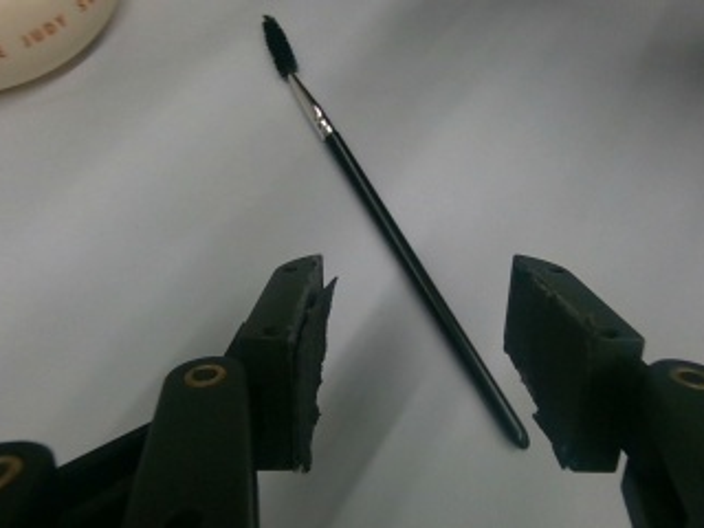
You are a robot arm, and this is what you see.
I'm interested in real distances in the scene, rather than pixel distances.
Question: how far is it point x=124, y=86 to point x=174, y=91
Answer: 0.7 inches.

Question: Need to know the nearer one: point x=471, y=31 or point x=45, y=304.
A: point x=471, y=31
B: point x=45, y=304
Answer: B

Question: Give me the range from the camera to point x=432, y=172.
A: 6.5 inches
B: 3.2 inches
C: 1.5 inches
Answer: A

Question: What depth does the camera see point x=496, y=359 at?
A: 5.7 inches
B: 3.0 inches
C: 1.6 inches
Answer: A

